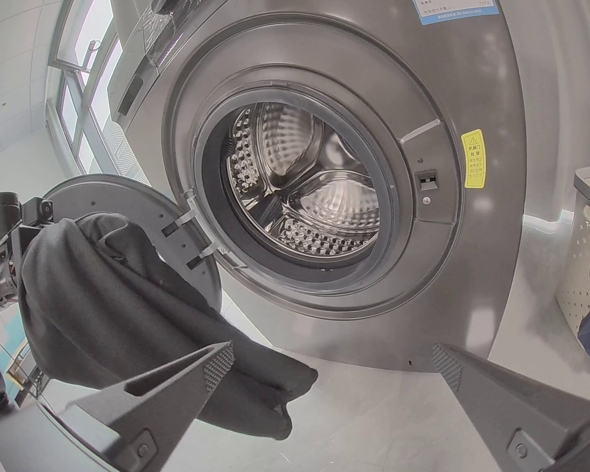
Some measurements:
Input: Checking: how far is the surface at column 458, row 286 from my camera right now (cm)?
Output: About 22.2 centimeters from the camera.
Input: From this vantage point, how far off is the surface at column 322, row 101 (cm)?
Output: The camera is 18.2 centimeters from the surface at column 322, row 101.
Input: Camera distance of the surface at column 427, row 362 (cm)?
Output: Approximately 35.3 centimeters.
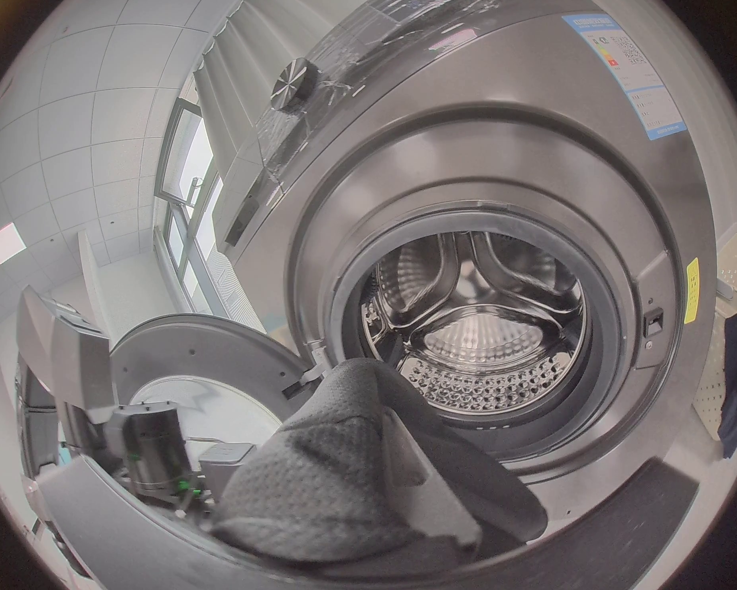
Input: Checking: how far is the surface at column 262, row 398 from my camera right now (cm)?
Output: About 24.2 centimeters from the camera.
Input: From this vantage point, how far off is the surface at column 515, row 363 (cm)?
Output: The camera is 40.7 centimeters from the surface at column 515, row 363.
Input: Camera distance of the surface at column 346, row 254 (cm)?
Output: Approximately 20.6 centimeters.
